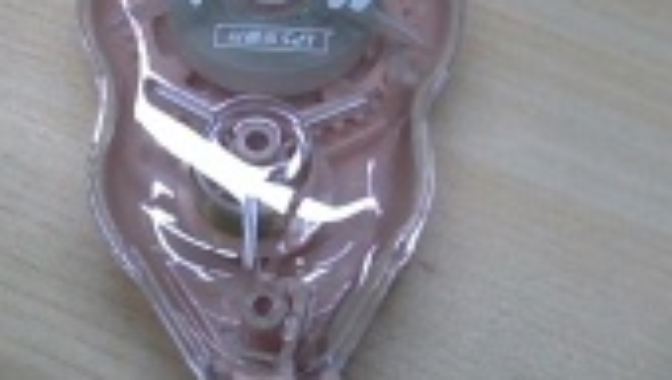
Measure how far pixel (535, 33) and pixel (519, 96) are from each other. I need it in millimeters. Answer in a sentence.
The actual distance between pixel (535, 33) and pixel (519, 96) is close to 13 millimeters.
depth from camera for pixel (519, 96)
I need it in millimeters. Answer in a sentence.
The distance between the lens and pixel (519, 96) is 129 millimeters.
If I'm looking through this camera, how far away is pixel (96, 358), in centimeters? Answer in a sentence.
Measured from the camera, pixel (96, 358) is 10.2 centimeters away.
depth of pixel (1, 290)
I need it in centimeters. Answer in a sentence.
Pixel (1, 290) appears at a camera distance of 10.6 centimeters.
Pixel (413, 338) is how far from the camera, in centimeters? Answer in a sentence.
The z-distance from the camera to pixel (413, 338) is 10.8 centimeters.
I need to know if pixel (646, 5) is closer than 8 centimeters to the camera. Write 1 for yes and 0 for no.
0
